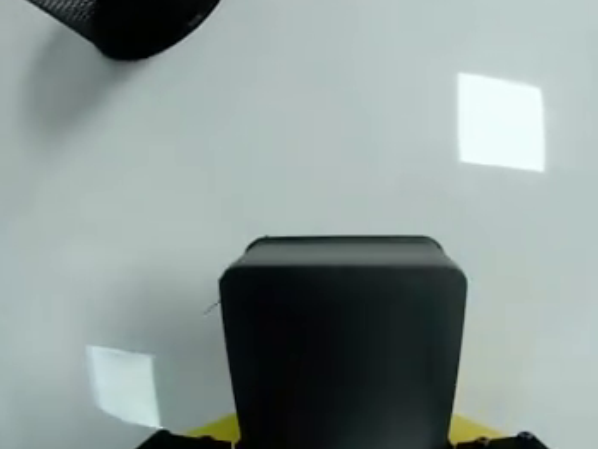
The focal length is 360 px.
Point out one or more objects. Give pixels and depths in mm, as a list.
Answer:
- eraser (346, 362): 69 mm
- bare whiteboard (451, 36): 136 mm

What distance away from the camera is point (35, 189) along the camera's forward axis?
0.17 metres

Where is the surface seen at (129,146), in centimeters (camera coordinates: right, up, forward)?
(-8.0, 3.9, 15.5)

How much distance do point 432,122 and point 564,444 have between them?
17.3 cm

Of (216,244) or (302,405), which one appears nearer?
(302,405)

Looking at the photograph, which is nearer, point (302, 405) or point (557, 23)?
point (302, 405)

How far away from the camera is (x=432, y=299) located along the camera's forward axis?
6.6 centimetres

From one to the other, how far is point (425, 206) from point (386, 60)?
65mm

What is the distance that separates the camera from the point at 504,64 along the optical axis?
13.2 cm

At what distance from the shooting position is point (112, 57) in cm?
15.7

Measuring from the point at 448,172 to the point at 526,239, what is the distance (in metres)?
0.04

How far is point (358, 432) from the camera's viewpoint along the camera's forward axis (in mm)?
70

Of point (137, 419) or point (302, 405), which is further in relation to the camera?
point (137, 419)

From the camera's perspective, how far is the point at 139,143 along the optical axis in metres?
0.15

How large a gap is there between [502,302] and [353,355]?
9.6 centimetres

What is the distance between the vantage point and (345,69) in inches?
5.58

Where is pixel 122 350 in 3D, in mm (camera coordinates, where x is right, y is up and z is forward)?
(-88, -58, 154)

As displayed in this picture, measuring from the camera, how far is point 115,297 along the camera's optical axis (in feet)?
0.51
